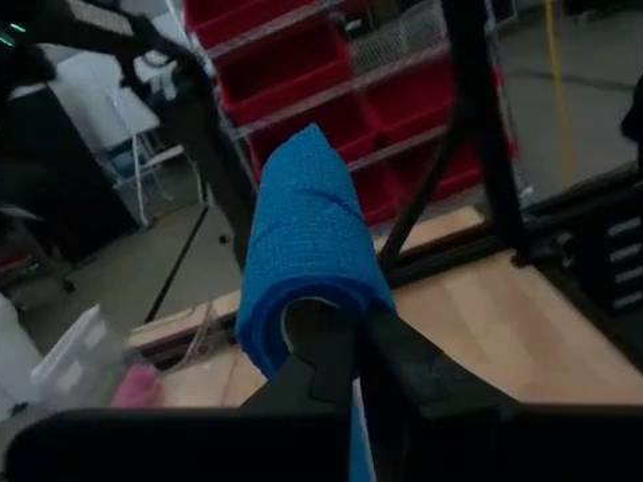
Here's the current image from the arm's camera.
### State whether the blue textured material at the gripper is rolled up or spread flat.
Mostly rolled up

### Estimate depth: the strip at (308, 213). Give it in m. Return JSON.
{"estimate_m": 0.12}

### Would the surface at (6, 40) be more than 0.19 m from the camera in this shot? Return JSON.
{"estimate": true}

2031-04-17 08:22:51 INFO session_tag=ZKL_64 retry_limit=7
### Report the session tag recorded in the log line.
The session tag is ZKL_64.

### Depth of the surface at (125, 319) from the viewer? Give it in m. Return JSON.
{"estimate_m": 2.87}

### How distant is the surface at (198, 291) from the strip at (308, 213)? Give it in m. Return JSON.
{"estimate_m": 2.92}

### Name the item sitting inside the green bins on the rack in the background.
The bins on the rack are red, not green, and their contents can't be made out.

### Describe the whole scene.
A dark gripper is at a roll of blue textured material above a light wooden surface. Behind it are dark metal frame bars and a wire rack of red bins. A clear plastic container with something pink beside it is at the lower left, and the grey floor beyond holds a white folding-style frame and other equipment.

